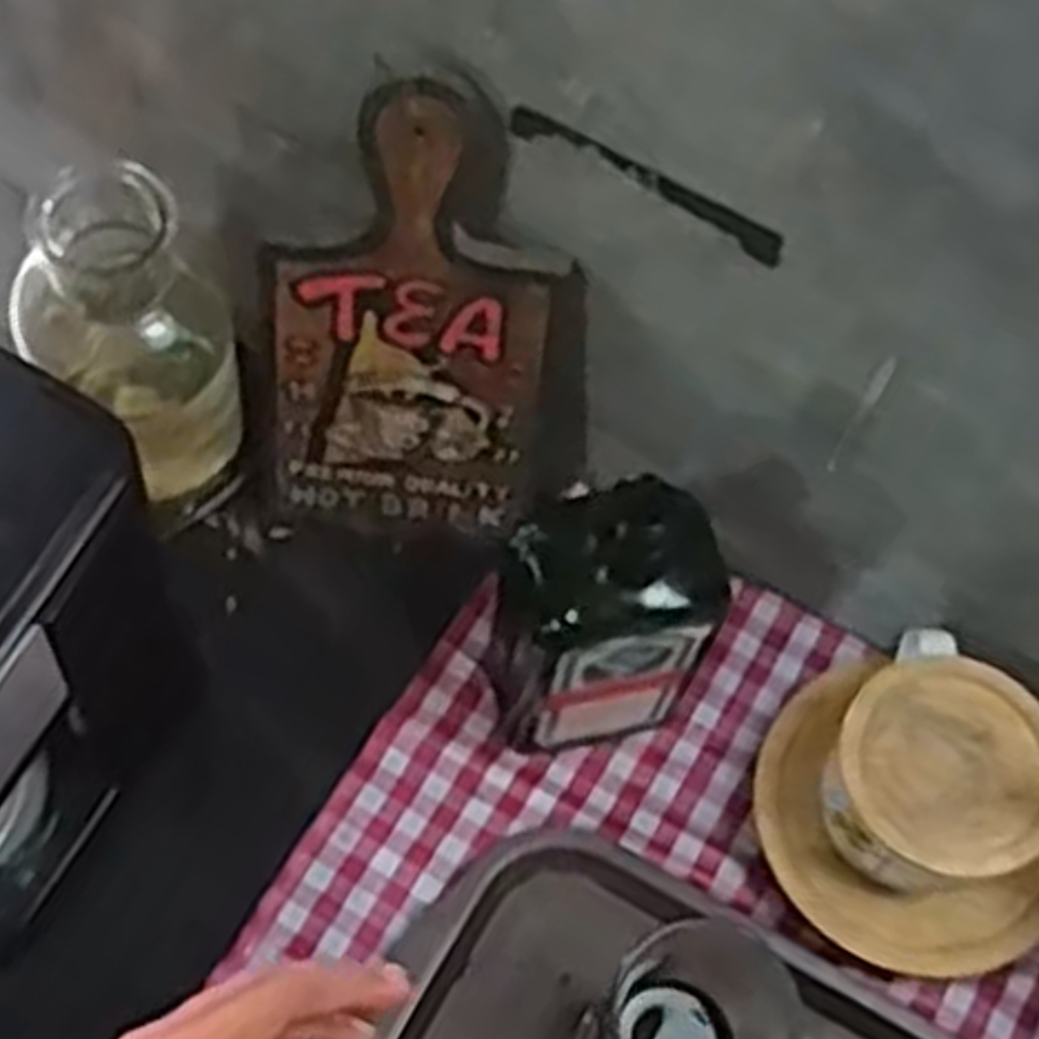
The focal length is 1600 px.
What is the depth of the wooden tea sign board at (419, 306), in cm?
75.3
